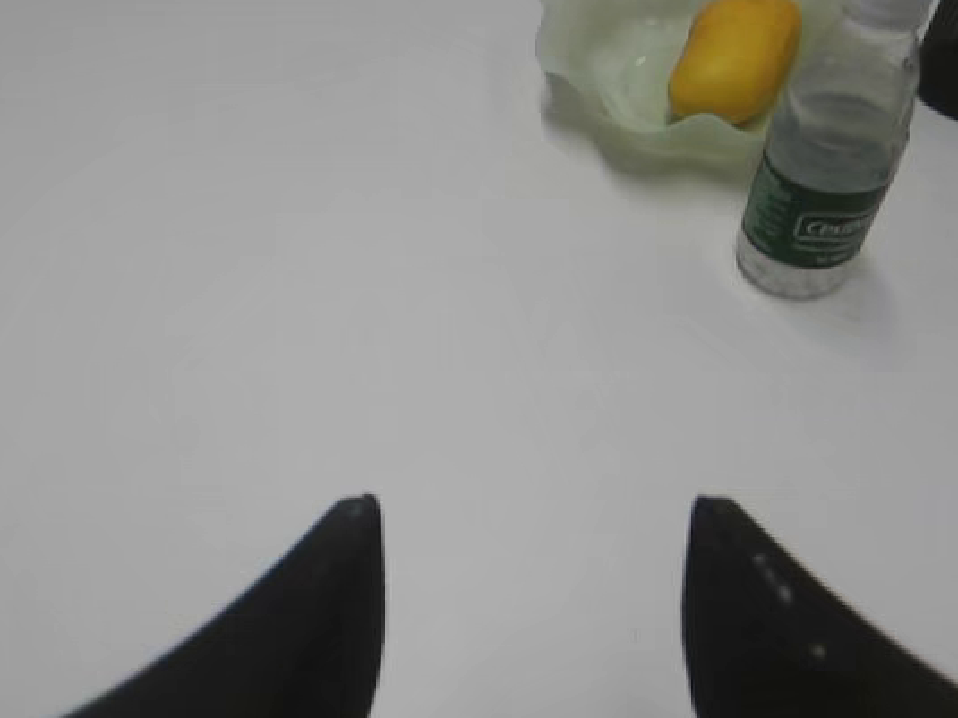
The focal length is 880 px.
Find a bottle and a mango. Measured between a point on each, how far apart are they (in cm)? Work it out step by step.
Bottle: pixel (840, 128), depth ≈ 37.7 cm
Mango: pixel (740, 47), depth ≈ 51.2 cm
Offset in the image plane ≈ 7.7 cm
Depth offset = 51.2 - 37.7 = 13.5 cm
Straight-line distance = √(offset in the image plane² + depth offset²) = √(7.7² + 13.5²) = 15.5 cm
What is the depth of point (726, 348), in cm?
43.6
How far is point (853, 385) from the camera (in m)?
0.423
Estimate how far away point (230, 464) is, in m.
0.389
